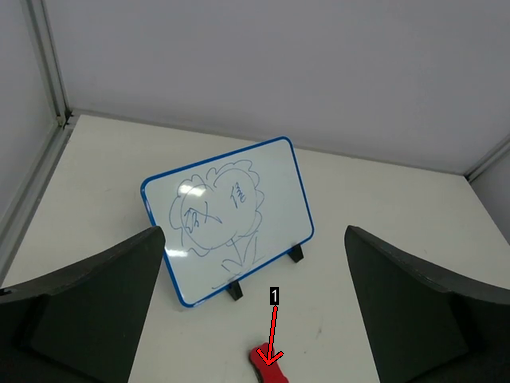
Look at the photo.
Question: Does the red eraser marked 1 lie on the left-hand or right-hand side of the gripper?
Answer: Right.

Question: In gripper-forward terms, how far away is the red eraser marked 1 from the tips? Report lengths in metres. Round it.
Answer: Roughly 0.02 m.

